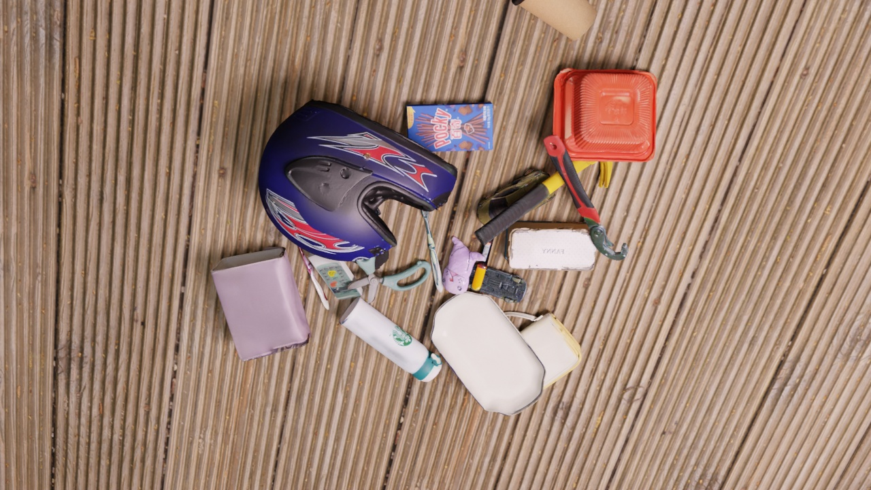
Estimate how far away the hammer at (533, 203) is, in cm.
113.5
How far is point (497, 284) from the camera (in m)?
1.223
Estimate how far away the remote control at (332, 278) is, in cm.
121.6
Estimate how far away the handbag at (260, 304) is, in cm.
122.8
